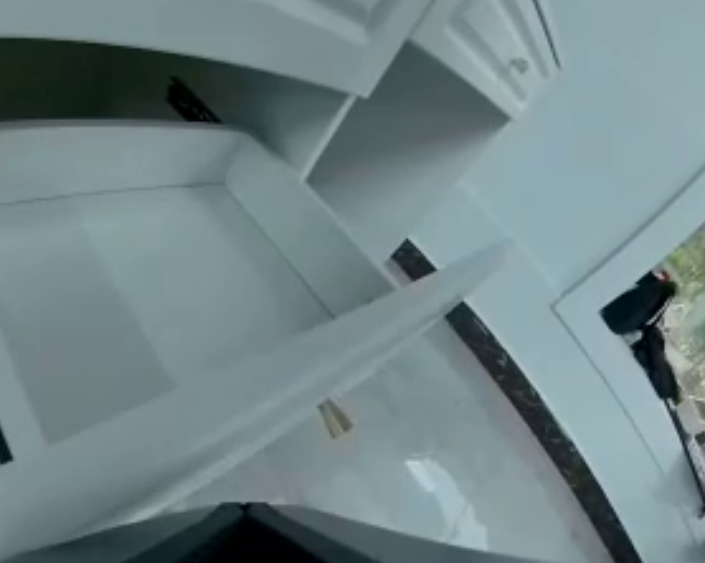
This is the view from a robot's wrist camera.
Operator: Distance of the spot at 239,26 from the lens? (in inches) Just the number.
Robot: 8.8
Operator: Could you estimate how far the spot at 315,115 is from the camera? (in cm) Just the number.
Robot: 41.8
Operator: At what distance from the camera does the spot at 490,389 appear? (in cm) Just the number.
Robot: 125.6
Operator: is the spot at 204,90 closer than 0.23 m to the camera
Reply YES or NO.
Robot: NO
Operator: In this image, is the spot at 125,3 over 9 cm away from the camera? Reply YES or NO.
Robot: YES
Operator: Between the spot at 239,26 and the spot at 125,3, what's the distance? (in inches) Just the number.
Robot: 3.2
